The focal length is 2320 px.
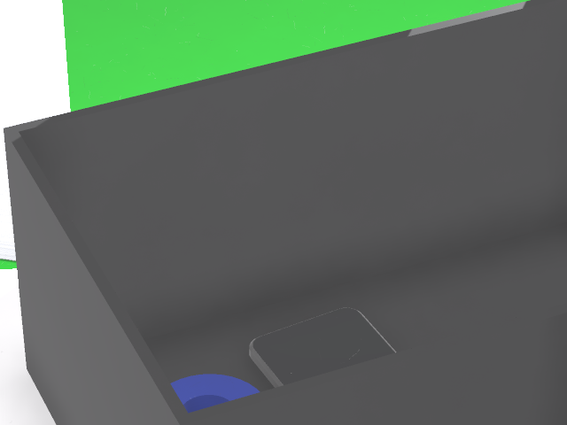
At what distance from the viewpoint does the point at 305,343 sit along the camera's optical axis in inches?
52.93

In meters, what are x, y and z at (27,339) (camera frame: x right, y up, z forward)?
(-0.146, -0.073, 1.323)

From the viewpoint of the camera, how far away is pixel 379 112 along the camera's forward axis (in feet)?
4.384

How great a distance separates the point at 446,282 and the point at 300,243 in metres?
0.098

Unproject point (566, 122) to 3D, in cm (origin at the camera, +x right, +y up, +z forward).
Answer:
(17.1, 5.4, 140.1)

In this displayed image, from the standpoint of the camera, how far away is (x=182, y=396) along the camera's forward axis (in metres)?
1.291

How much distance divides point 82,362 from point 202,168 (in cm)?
15.6

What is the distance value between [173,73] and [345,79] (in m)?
1.757

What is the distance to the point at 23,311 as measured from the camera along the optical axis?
1.313 meters

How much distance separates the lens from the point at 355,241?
138.5cm

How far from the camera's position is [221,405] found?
3.486 feet

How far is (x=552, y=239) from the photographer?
1.435 m

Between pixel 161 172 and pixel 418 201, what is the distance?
0.578ft

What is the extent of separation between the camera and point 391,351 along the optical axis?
133.7 cm

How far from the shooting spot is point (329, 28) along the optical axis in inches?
123.67

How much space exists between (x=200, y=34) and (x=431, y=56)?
1.821 meters

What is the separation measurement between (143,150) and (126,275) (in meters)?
0.085

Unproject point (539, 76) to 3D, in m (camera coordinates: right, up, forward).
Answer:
(0.151, 0.080, 1.371)
